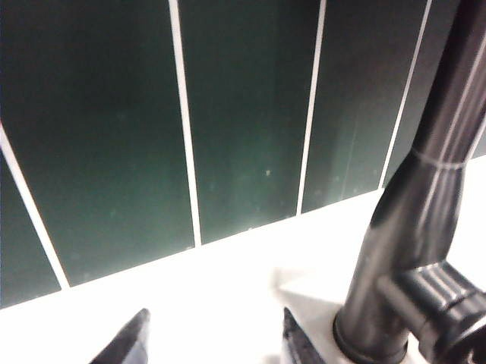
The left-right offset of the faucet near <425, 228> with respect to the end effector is 92 mm to the right.
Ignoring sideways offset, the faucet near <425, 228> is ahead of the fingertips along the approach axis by 70 mm.
